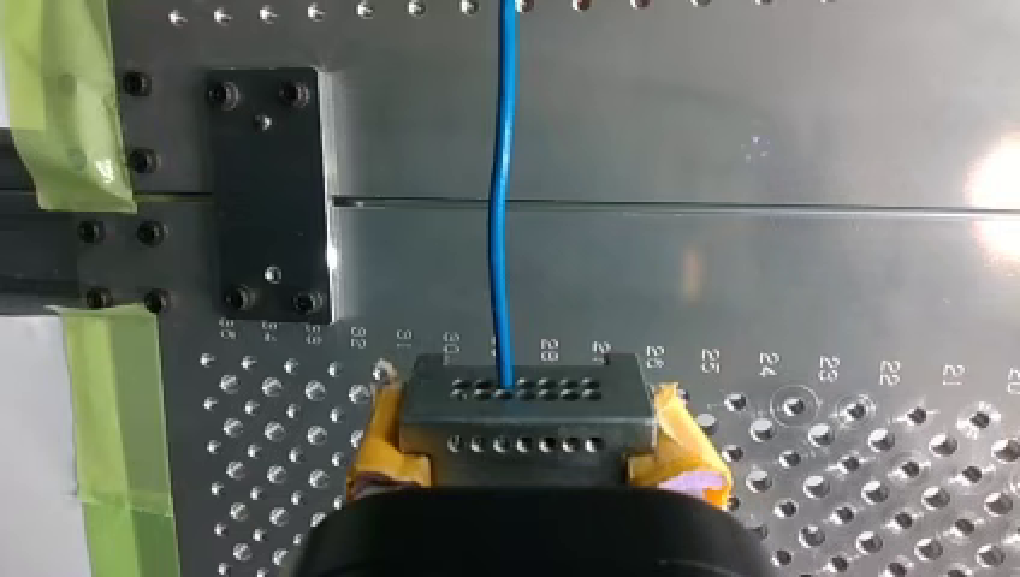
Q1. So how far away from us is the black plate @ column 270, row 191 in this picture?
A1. Its depth is about 28.8 centimeters.

